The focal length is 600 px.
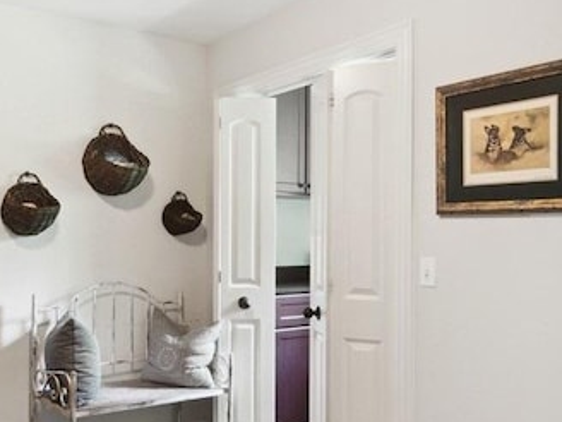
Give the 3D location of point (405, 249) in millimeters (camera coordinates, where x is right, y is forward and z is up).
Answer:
(492, 2580, -162)

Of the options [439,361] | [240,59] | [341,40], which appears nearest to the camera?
[439,361]

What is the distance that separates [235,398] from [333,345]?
800mm

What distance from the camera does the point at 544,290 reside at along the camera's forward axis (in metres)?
2.19

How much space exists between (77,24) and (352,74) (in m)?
1.54

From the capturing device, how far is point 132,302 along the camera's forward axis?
338 centimetres

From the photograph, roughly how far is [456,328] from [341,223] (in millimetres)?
675

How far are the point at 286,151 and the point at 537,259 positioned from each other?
2.33 m

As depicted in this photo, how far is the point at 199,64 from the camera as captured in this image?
3769 mm

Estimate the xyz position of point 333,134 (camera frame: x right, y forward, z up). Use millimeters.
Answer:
(222, 2831, 341)

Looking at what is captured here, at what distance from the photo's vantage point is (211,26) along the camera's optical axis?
347 centimetres

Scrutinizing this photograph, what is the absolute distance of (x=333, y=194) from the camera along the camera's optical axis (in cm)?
283

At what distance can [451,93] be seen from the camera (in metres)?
2.45

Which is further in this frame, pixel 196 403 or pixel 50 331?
pixel 196 403

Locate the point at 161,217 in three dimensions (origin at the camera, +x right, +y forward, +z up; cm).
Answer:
(-71, 353, -4)

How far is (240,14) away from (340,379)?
6.41 feet

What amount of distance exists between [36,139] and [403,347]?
6.80ft

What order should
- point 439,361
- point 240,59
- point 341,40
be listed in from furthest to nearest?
1. point 240,59
2. point 341,40
3. point 439,361

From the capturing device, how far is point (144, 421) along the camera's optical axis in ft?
11.1

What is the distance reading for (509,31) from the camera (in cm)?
231

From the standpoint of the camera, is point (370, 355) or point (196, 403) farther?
point (196, 403)

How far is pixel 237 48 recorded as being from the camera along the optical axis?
3564mm
